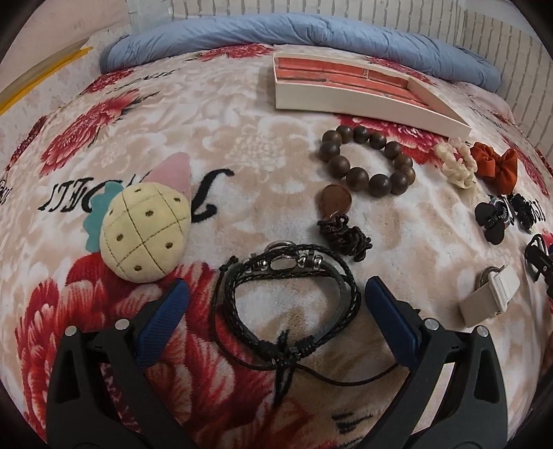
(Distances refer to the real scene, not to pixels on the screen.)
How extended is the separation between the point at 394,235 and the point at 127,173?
0.799 feet

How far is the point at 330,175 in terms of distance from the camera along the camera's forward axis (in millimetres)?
173

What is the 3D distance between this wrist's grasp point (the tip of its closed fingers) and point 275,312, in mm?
28

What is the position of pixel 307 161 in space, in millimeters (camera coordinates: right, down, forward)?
(28, -51, 182)

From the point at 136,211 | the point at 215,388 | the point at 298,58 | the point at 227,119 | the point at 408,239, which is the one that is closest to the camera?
the point at 215,388

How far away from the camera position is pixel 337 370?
0.083 metres

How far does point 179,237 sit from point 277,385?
9.2cm

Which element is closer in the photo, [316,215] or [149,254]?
[149,254]

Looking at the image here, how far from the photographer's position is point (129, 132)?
219mm

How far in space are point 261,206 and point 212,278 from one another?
6.2 cm

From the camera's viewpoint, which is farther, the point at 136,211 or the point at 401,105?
the point at 401,105

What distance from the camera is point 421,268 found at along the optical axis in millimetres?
120

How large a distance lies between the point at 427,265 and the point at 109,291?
0.215 metres

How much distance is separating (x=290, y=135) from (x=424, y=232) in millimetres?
156

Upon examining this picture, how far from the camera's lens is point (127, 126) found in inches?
9.00

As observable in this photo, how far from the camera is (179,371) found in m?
0.080

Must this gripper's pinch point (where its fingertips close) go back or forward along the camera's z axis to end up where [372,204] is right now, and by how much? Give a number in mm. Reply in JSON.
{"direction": "forward", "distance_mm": 26}

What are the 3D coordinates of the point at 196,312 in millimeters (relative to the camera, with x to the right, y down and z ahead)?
(-43, 50, 102)

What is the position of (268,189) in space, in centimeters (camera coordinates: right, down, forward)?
(-0.6, -2.3, 16.1)

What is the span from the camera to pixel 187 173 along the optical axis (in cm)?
16.3

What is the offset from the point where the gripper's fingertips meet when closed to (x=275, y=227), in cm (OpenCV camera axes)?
(0.0, -3.0, 1.0)

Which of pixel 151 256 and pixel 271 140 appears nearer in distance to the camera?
pixel 151 256

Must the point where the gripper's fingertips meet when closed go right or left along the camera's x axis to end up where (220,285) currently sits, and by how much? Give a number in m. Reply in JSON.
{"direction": "left", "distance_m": 0.031}

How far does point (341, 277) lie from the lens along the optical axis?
0.111 m

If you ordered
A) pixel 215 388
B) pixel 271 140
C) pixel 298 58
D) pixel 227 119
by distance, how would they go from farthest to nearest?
pixel 298 58, pixel 227 119, pixel 271 140, pixel 215 388

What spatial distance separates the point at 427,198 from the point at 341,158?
0.296 ft

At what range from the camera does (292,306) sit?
10.8 cm
